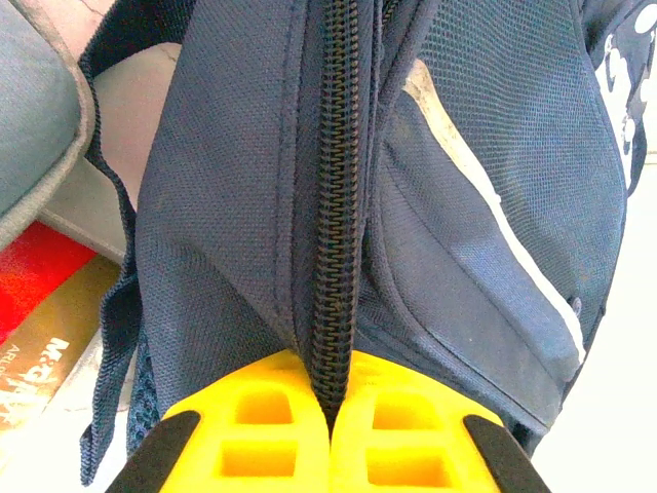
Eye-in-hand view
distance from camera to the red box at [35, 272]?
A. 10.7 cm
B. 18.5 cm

A

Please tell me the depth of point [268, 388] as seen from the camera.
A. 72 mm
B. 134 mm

A

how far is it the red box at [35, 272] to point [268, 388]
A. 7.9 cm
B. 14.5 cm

A

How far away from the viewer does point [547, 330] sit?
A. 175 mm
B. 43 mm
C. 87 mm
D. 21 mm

A

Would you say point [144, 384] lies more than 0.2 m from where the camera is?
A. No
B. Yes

A

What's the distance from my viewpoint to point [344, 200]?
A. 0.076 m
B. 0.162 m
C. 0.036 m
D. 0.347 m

A

